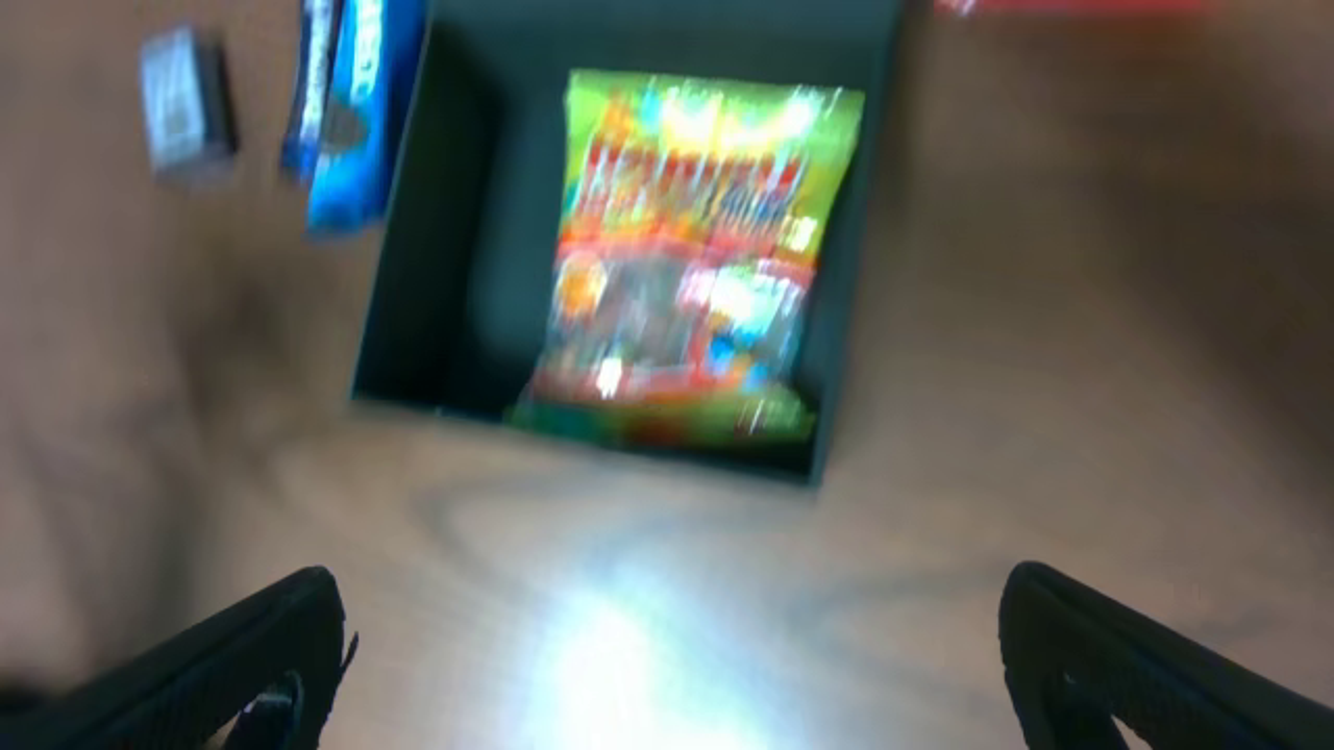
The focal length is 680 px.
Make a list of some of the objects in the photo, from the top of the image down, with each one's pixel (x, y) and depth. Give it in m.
dark blue white packet: [374, 71], 0.344 m
white black eraser: [190, 132], 0.386 m
dark blue white packet: [299, 155], 0.371 m
colorful snack bag: [697, 211], 0.318 m
black open box: [457, 317], 0.354 m

